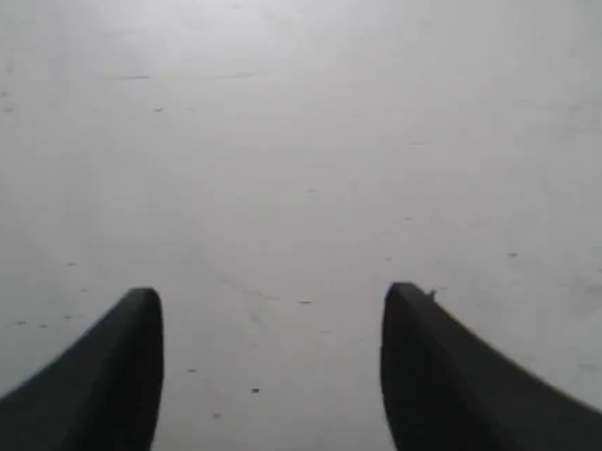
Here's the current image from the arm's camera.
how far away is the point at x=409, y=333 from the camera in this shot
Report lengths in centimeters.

I'd estimate 10.4cm.

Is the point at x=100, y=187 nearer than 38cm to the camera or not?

Yep.

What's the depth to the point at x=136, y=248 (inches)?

Maybe 8.5in.

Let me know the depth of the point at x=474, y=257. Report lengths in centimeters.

I'd say 22.1cm.

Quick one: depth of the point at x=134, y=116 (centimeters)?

21.2cm from the camera.

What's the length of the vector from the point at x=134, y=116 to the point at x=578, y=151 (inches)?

6.0in

